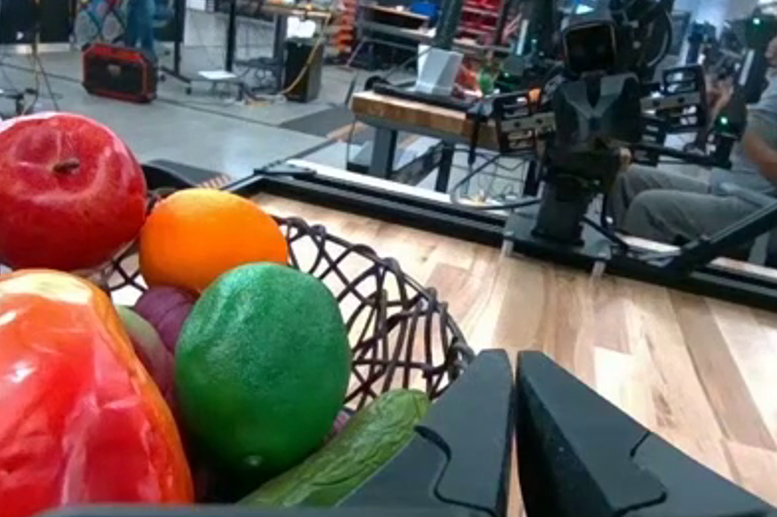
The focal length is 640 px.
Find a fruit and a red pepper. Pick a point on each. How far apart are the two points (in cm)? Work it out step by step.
Fruit: at (211, 234), depth ≈ 33.4 cm
Red pepper: at (38, 430), depth ≈ 17.1 cm
Offset across the image ≈ 6.4 cm
Depth offset = 33.4 - 17.1 = 16.3 cm
Total distance = √(offset across the image² + depth offset²) = √(6.4² + 16.3²) = 17.5 cm
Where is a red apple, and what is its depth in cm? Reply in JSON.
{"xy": [52, 185], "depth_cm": 29.9}
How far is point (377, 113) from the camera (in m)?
1.849
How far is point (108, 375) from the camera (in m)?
0.194
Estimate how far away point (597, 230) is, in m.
0.797
